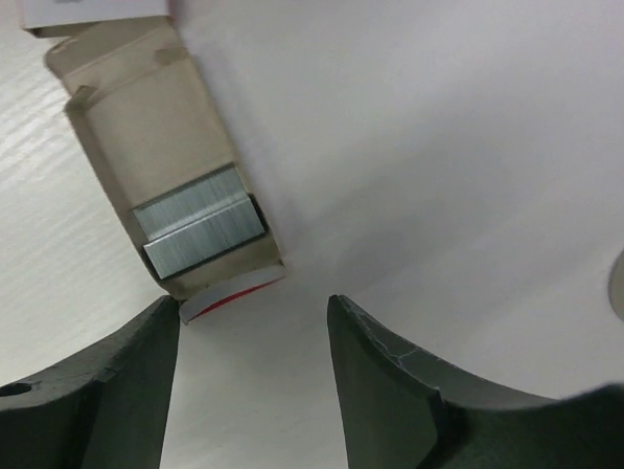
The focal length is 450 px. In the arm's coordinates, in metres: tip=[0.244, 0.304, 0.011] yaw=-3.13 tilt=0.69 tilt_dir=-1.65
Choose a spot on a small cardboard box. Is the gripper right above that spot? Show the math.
Small cardboard box: at (141, 112)
Going straight down, the gripper lands at: (252, 298)
Gap right in the image ≈ -0.034 m
Gap up in the image ≈ 0.060 m
Image right, in the arm's axes = (cos(yaw), sin(yaw)) = (cos(-3.13), sin(-3.13)) = (-1.000, -0.012)
Image up, in the arm's axes = (-sin(yaw), cos(yaw)) = (0.012, -1.000)
Move = gap right × image right + gap up × image up = -0.034 × (-1.000, -0.012) + 0.060 × (0.012, -1.000) = (0.035, -0.060) m
Goal = tip + move = (0.244, 0.304) + (0.035, -0.060) = (0.279, 0.244) m
Distance to move = √(0.035² + (-0.060)²) = 0.069 m
Lined up (within 0.02 m)? 0.069 ≥ 0.02, so no
